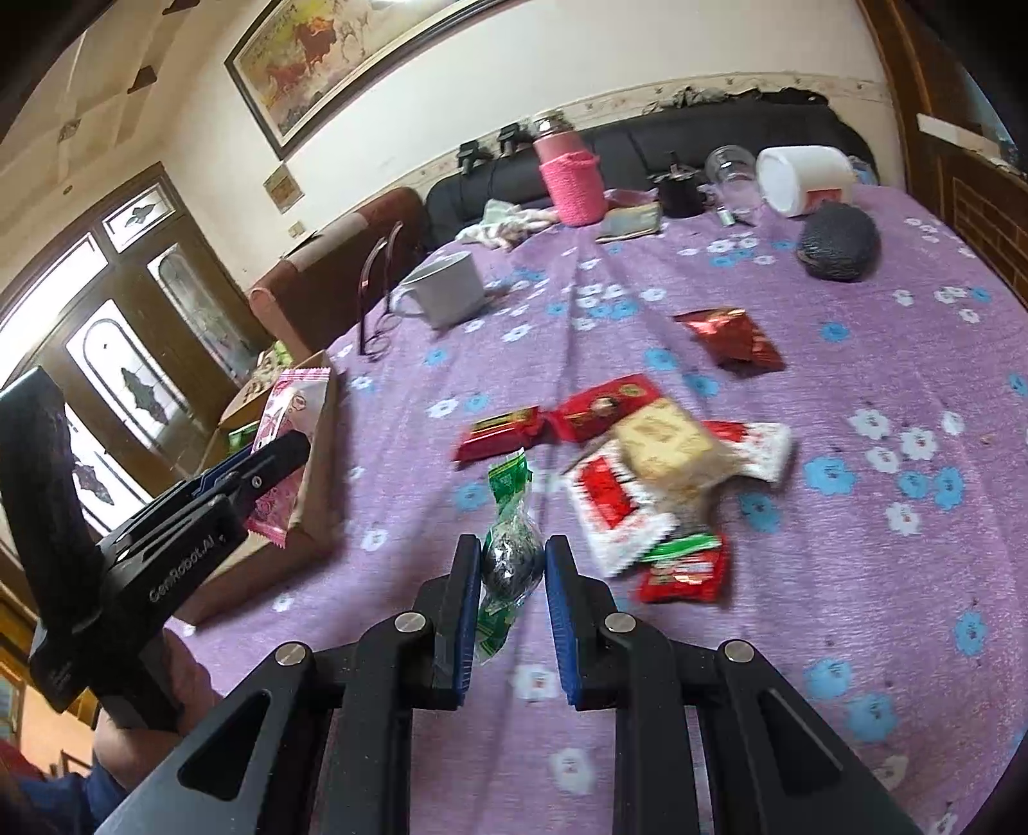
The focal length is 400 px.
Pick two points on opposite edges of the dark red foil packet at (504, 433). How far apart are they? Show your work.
Actual size ≈ 6.1 cm
Opposite edges: (457, 447), (545, 422)
Apparent size = √((545 - 457)² + (447 - 422)²) = 91 px
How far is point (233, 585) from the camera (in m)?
0.242
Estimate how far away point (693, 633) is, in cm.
13.4
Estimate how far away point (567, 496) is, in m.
0.211
